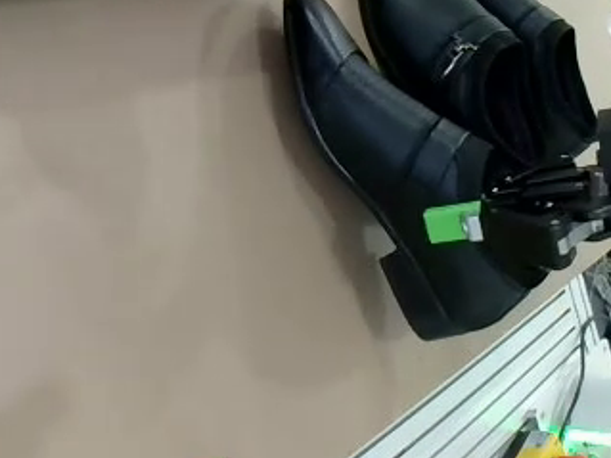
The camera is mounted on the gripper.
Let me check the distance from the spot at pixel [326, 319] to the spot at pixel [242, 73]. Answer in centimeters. about 18.3cm
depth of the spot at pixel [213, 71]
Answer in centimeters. about 46.0cm
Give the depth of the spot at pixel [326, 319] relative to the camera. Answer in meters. about 0.496m
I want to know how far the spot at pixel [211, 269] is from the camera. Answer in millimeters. about 440mm
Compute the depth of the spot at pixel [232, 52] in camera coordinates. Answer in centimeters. about 47.2cm
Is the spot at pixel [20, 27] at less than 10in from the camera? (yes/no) no
